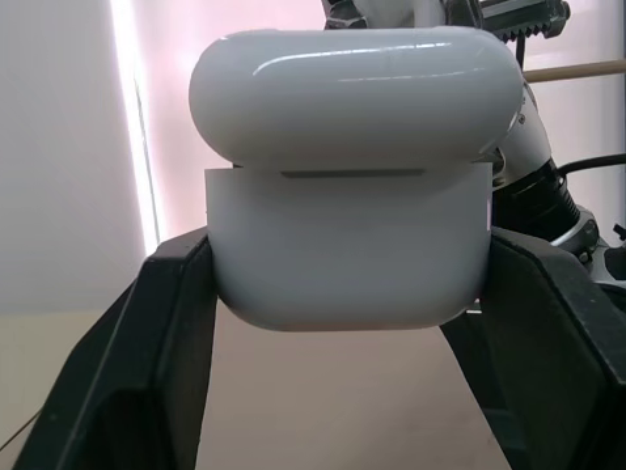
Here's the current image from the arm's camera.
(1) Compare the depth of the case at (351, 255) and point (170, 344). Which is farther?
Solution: the case at (351, 255)
